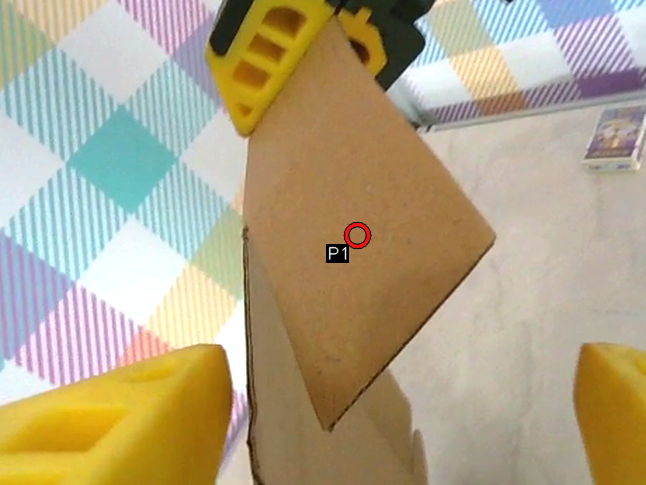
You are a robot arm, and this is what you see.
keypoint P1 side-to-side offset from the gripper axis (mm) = 8 left
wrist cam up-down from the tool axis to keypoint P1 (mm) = 18 up
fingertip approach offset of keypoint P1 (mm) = 16
